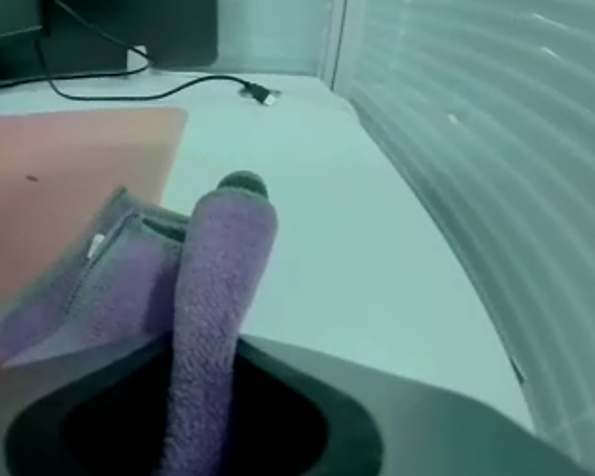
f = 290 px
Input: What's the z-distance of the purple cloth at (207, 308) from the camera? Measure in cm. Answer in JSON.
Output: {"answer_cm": 9.6}
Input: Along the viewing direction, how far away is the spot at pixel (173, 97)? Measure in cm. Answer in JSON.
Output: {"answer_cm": 36.3}
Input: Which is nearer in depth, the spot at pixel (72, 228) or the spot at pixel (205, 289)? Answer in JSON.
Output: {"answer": "spot at pixel (205, 289)"}
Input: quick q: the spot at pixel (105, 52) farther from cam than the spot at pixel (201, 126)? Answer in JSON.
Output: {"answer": true}
